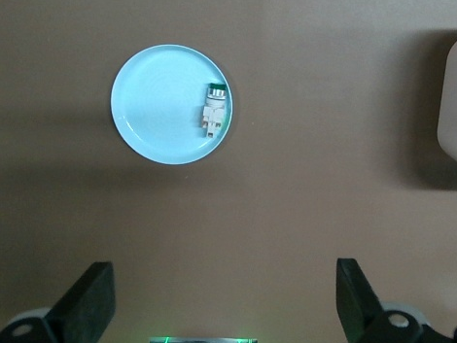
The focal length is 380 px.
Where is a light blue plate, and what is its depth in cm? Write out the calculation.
Position in the image: (160, 87)
Opposite edges: (111, 104), (231, 104)
Apparent size = 231 - 111 = 120 px
Physical size ≈ 18.6 cm
Depth = focal length × physical size / apparent size = 380 × 18.6 / 120 = 58.9 cm
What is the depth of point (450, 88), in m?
0.54
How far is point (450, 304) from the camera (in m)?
0.67
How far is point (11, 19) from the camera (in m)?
0.56
